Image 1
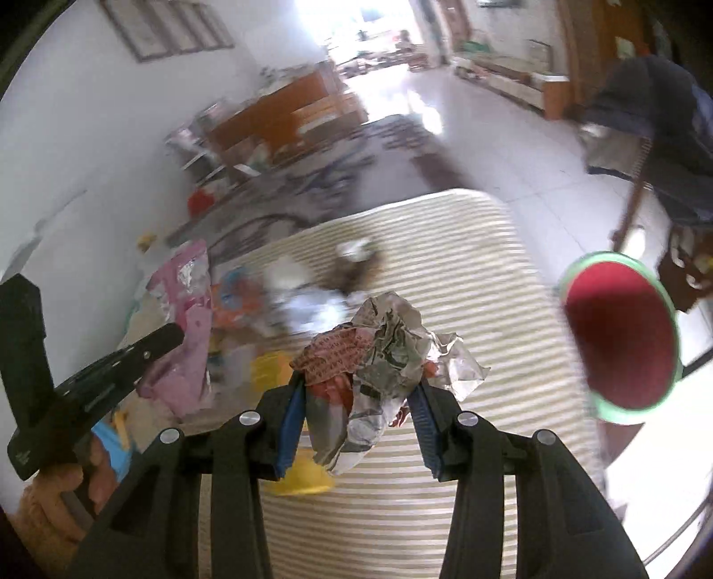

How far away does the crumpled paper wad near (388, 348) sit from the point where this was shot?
0.112 meters
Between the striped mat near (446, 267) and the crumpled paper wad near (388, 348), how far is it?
0.205 meters
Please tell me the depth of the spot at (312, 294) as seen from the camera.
0.265 meters
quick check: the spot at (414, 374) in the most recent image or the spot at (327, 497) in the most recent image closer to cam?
The spot at (414, 374) in the most recent image
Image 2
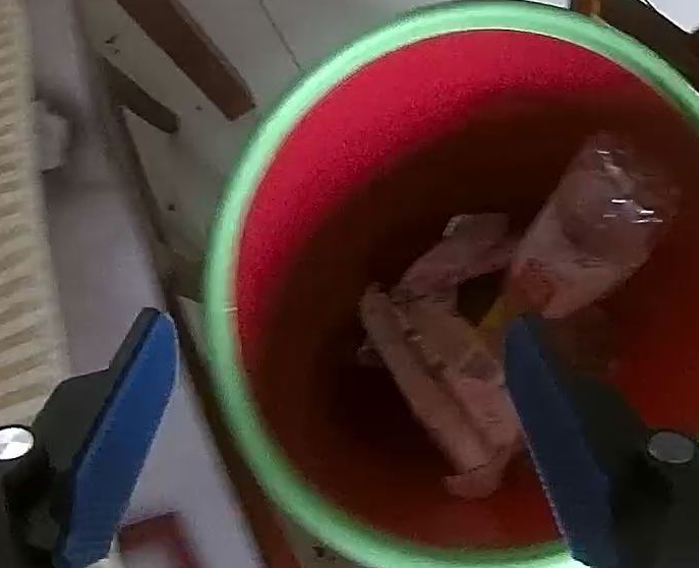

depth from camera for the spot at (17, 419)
0.190 meters
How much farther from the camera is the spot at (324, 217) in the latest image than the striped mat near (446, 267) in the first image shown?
0.053 meters
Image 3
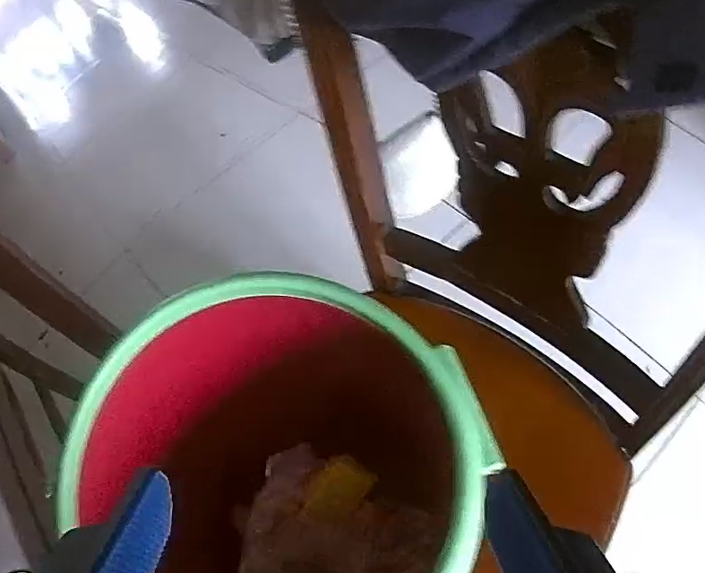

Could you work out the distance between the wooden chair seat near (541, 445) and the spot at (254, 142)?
1.172 meters
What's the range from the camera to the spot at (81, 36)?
2.250 meters
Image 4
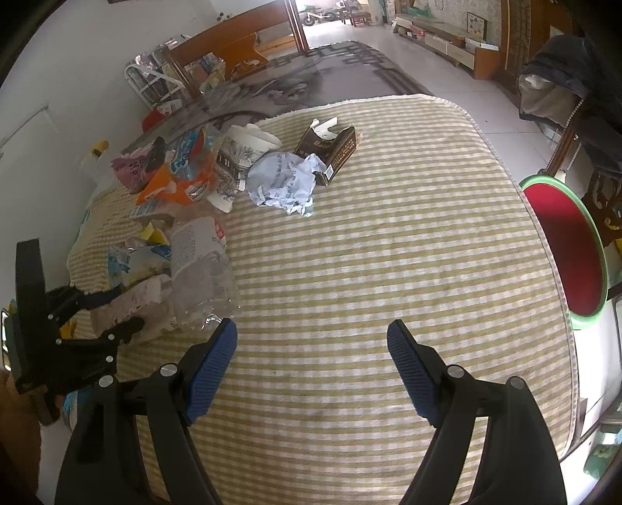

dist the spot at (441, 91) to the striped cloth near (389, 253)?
2.034 meters
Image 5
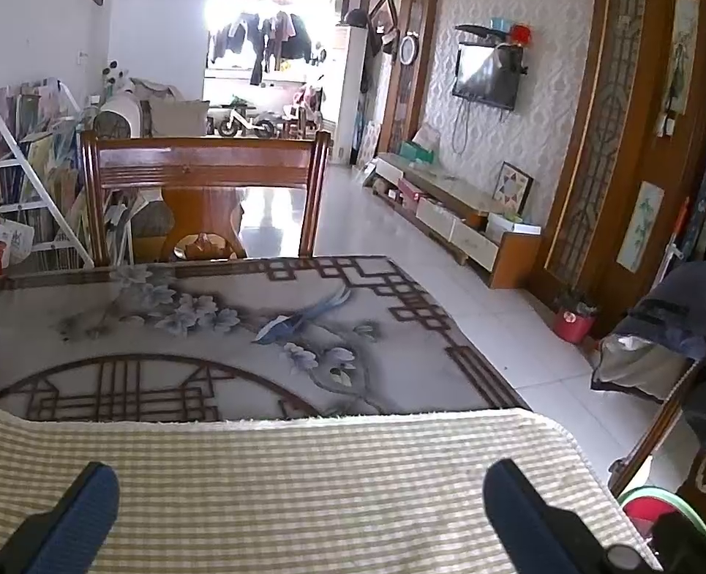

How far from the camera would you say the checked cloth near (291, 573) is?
0.273 meters
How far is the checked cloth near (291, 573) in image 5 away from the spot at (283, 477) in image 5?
0.092 meters
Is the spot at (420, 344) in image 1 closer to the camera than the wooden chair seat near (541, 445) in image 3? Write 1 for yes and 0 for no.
1
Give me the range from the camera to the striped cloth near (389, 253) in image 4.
0.186 meters
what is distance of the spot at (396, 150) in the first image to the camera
0.472 meters
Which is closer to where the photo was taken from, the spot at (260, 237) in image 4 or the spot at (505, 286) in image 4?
The spot at (505, 286) in image 4
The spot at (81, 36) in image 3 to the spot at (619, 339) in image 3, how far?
2.594 meters
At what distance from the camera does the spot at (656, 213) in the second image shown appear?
0.264 meters
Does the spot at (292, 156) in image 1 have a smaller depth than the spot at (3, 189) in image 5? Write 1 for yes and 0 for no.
1
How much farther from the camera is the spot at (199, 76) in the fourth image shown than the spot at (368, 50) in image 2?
0.638 meters
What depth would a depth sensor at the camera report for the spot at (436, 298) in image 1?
0.275 meters
